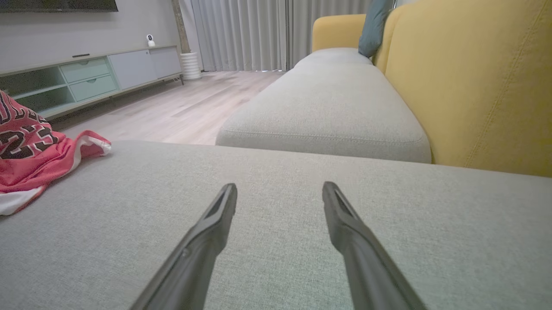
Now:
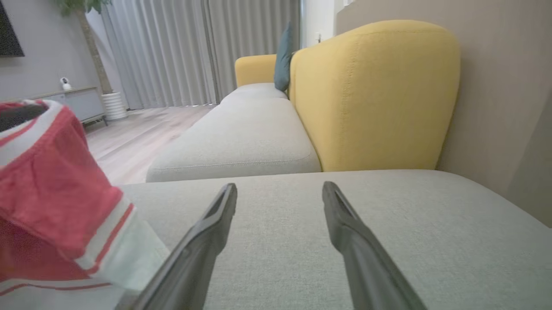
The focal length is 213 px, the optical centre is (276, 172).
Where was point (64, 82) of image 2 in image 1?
[150, 38]
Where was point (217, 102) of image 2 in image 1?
[287, 68]
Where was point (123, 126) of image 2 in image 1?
[197, 87]
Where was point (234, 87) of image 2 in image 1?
[308, 53]
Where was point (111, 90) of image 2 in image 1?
[189, 50]
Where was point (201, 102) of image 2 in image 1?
[271, 68]
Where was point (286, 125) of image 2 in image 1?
[383, 96]
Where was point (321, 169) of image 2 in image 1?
[432, 161]
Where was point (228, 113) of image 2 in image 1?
[307, 77]
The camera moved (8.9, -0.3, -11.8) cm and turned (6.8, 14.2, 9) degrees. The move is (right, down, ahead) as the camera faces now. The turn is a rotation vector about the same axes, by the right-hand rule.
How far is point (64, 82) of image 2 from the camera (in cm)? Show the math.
In image 1: (150, 38)
Lens distortion: too large to triangulate
Estimated depth ≈ 245.4 cm
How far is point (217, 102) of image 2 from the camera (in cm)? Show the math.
In image 1: (287, 68)
Lens distortion: small
With the camera's turn undone = (287, 68) rotated by (-6.8, -14.2, -9) degrees = (220, 99)
Disparity in x = 220 - 217 = 3 px, too small to triangulate
Estimated depth ≈ 366.5 cm
